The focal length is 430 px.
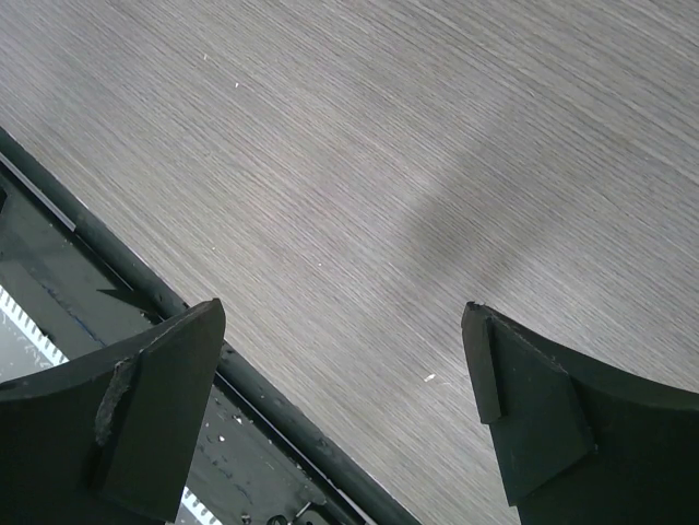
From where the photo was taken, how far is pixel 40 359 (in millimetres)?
436

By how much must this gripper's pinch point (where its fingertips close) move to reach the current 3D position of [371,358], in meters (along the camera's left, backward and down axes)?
(-0.018, -0.161, 0.052)

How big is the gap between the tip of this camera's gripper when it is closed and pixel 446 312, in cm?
15.3

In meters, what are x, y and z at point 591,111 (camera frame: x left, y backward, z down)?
(-0.135, -0.239, -0.085)

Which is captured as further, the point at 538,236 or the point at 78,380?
the point at 538,236

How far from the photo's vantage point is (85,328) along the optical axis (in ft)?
1.326

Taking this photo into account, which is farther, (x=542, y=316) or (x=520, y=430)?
(x=542, y=316)

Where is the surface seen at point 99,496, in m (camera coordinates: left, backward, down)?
(0.047, -0.080, 0.044)

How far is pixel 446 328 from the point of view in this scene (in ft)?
0.944

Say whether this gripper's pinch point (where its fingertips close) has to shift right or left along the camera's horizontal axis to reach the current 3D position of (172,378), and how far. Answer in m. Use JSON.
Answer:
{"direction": "left", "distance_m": 0.043}

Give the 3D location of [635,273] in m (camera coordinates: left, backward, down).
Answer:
(-0.164, -0.244, 0.007)

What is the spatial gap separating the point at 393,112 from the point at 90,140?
27.2 centimetres

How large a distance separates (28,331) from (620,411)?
20.81 inches

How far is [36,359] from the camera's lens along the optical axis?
1.438 feet

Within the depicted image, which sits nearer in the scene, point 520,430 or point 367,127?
point 520,430

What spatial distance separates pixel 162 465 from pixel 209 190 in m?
0.262

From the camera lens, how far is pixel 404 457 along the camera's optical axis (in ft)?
1.032

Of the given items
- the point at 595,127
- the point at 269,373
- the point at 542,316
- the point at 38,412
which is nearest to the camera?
the point at 38,412

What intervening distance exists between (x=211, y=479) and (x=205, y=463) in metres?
0.016

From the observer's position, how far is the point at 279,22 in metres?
0.293

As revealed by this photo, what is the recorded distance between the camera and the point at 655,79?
226 millimetres

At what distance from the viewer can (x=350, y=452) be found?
33.0 centimetres

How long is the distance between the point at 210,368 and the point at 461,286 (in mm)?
185

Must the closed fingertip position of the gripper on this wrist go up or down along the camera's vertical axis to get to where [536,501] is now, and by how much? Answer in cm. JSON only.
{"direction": "down", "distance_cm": 3.6}

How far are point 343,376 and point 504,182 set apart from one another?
0.178 metres

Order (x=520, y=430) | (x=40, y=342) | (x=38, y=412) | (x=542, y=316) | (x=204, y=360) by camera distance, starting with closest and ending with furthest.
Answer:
1. (x=38, y=412)
2. (x=520, y=430)
3. (x=204, y=360)
4. (x=542, y=316)
5. (x=40, y=342)

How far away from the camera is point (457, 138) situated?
10.47 inches
